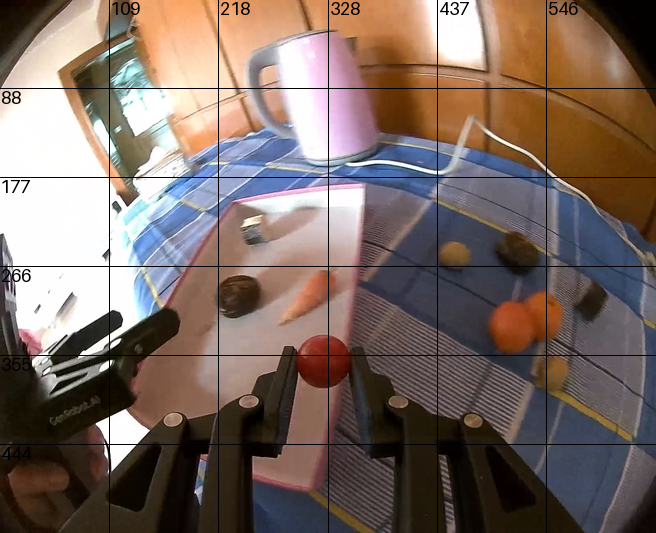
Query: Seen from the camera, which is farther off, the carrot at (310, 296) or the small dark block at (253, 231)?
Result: small dark block
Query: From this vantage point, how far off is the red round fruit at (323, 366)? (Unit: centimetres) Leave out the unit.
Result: 10.4
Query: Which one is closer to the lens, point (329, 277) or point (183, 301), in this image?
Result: point (329, 277)
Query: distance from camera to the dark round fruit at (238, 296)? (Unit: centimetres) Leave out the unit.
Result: 21.5
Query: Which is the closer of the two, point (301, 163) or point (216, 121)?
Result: point (301, 163)
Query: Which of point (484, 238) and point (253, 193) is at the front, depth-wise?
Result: point (484, 238)
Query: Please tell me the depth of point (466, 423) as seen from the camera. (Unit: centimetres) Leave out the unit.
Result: 6.0
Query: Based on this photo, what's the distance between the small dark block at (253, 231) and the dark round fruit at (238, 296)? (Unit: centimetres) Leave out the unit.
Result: 9.1
